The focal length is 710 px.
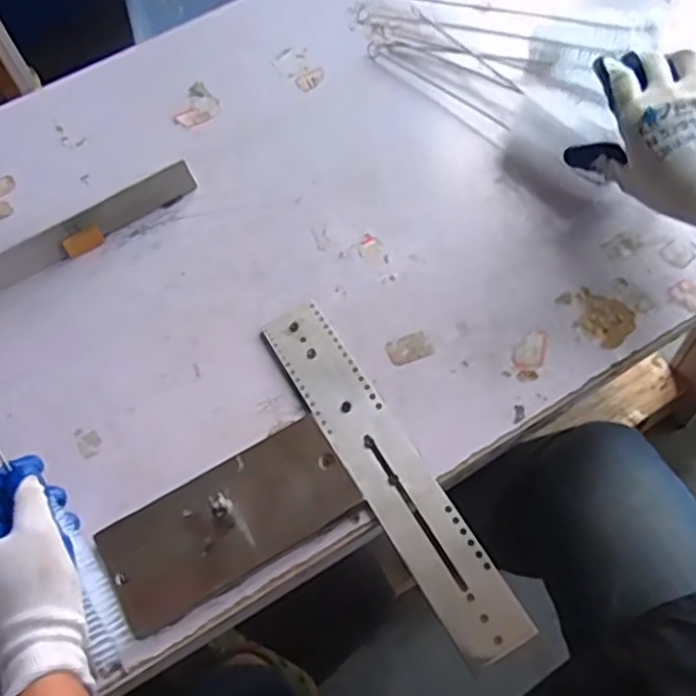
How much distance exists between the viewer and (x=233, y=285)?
609mm

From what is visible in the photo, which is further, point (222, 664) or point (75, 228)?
point (222, 664)

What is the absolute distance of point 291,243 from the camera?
2.061 feet

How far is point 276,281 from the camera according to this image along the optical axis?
605mm

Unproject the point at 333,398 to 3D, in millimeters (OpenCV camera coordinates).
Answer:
(-11, 39, 544)

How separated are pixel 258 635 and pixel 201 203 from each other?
0.683m

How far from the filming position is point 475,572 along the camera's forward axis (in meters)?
0.474

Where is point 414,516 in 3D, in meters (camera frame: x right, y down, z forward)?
(0.046, 0.118, 0.496)

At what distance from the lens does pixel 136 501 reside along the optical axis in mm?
520

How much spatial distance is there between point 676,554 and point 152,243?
504 millimetres

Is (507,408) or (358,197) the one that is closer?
(507,408)

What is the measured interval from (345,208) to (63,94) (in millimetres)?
365

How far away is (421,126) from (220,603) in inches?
18.51

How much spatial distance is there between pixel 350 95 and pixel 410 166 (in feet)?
0.383

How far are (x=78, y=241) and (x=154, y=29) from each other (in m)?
1.269

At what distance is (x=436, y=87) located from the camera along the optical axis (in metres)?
0.711

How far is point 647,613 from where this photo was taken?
508 mm

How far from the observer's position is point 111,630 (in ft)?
1.543

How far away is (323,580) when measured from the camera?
1.086 metres

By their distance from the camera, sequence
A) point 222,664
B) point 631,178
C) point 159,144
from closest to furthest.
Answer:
1. point 631,178
2. point 159,144
3. point 222,664

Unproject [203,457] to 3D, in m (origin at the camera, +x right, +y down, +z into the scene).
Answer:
(-0.110, 0.083, 0.536)

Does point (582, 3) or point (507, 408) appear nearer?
point (507, 408)

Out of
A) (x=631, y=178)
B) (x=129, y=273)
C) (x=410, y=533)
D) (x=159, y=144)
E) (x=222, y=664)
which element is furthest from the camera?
(x=222, y=664)
